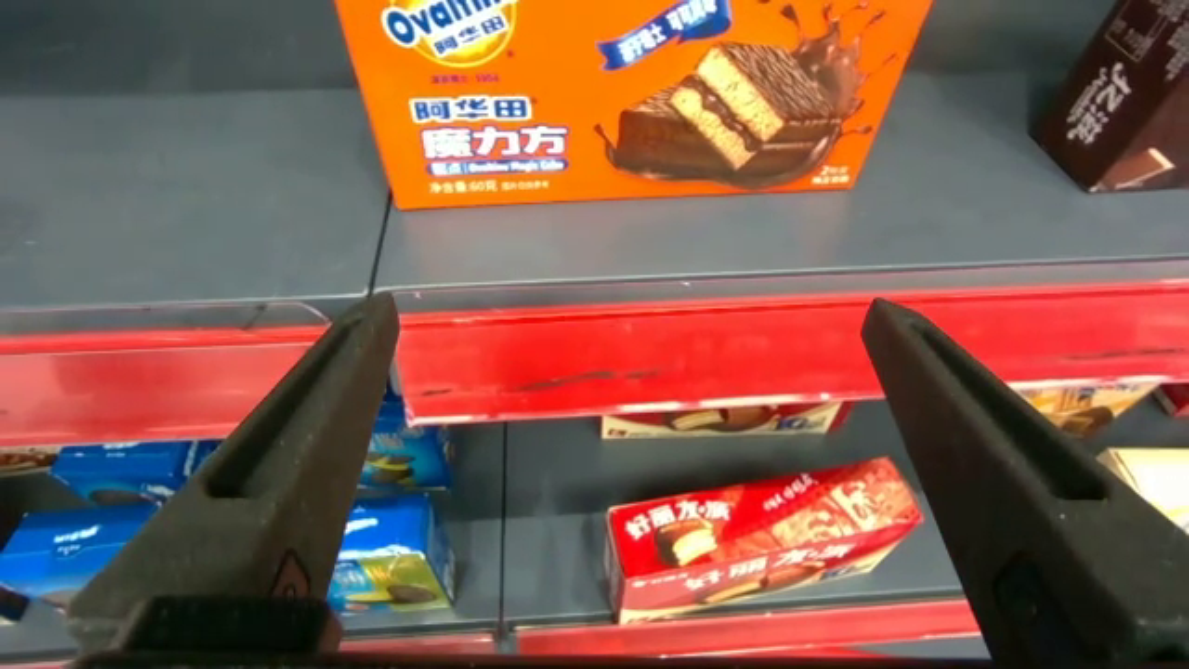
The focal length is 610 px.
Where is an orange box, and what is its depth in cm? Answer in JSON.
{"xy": [547, 101], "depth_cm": 19.6}
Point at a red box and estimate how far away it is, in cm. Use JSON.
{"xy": [712, 547], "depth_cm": 43.6}
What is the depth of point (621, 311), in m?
0.200
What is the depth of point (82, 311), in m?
0.196
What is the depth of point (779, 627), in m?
0.505
